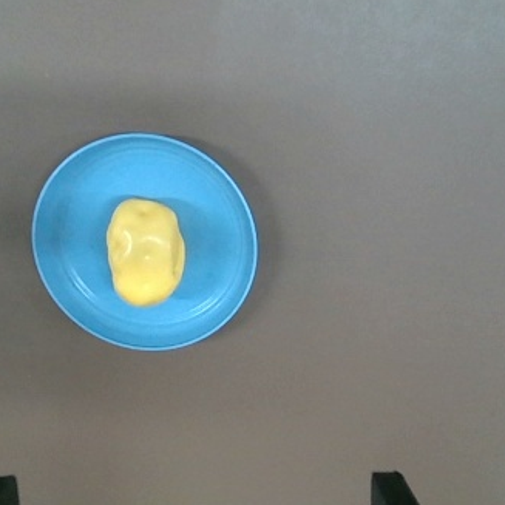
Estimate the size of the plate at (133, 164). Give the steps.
Real size: about 20.0 cm
Opposite edges: (33, 241), (257, 241)
Apparent size = 257 - 33 = 224 px
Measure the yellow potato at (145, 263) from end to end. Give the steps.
Real size: about 8.8 cm
Opposite edges: (145, 199), (145, 305)
Apparent size = 305 - 199 = 106 px
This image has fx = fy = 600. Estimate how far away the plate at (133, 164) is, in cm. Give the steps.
Distance = focal length * real size / apparent size = 600 * 20.0 / 224 = 53.6 cm
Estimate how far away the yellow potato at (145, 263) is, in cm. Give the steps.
Distance = focal length * real size / apparent size = 600 * 8.8 / 106 = 49.8 cm
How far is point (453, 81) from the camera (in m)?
0.481
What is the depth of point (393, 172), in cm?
50.8
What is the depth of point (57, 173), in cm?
50.9
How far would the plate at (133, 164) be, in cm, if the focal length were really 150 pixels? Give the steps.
Distance = focal length * real size / apparent size = 150 * 20.0 / 224 = 13.4 cm
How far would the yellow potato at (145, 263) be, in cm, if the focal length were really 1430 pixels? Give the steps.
Distance = focal length * real size / apparent size = 1430 * 8.8 / 106 = 118.7 cm
